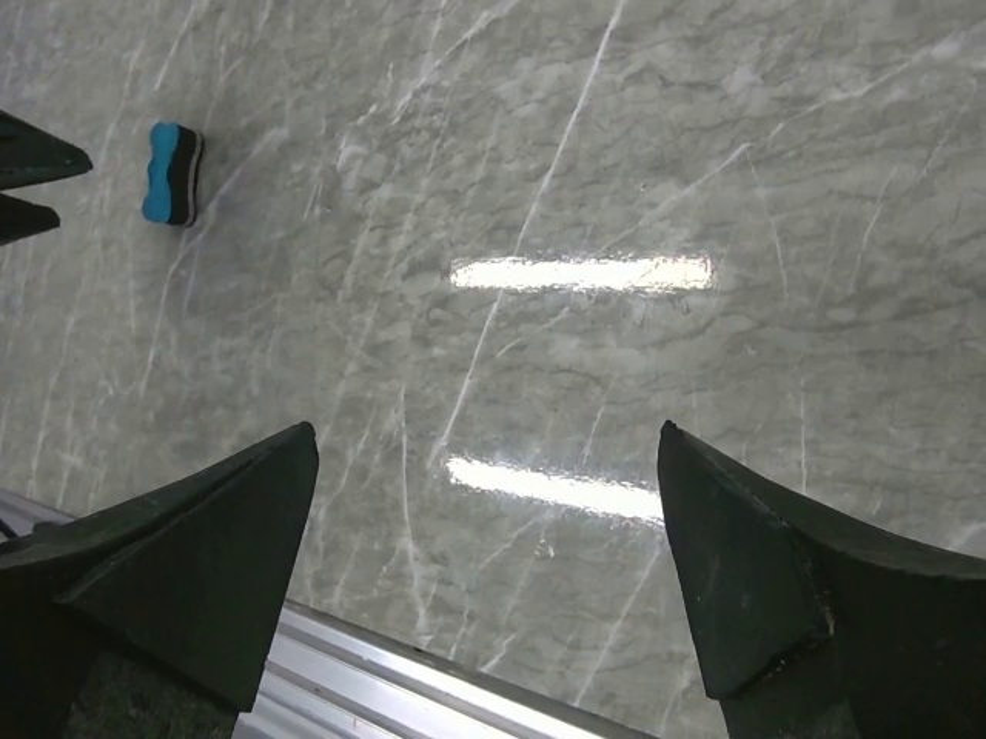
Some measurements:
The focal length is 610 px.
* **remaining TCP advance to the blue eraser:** 28.5 centimetres.
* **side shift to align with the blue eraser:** 24.0 centimetres to the left.
